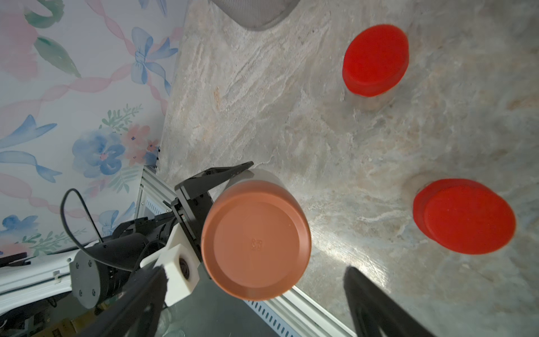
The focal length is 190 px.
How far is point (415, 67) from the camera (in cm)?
29.9
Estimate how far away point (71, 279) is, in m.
0.203
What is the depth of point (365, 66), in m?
0.225
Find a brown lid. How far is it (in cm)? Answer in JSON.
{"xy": [255, 232], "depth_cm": 13.1}
